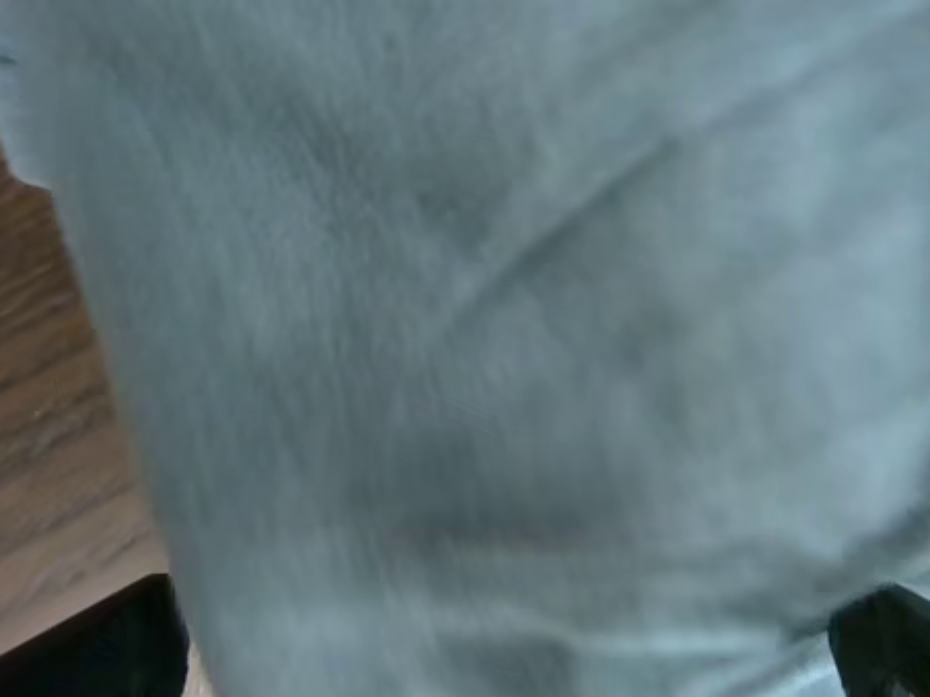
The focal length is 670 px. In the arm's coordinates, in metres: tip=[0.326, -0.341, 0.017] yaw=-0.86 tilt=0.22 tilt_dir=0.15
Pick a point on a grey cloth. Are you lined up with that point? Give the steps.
Grey cloth: at (628, 301)
Spot straight below the gripper: (494, 527)
Gap right in the picture: about 0.023 m
Gap up in the picture: about 0.040 m
Picture right, in the arm's axes = (cos(yaw), sin(yaw)) = (cos(-0.86), sin(-0.86)) = (0.652, -0.758)
Picture up, in the arm's axes = (-sin(yaw), cos(yaw)) = (0.758, 0.652)
Move = gap right * picture right + gap up * picture up = 0.023 * (0.652, -0.758) + 0.040 * (0.758, 0.652) = (0.045, 0.009) m
Target = tip + move = (0.326, -0.341) + (0.045, 0.009) = (0.371, -0.332) m
Length of the move = sqrt(0.045^2 + 0.009^2) = 0.046 m
Lined up (within 0.02 m)? 0.046 >= 0.02, so no
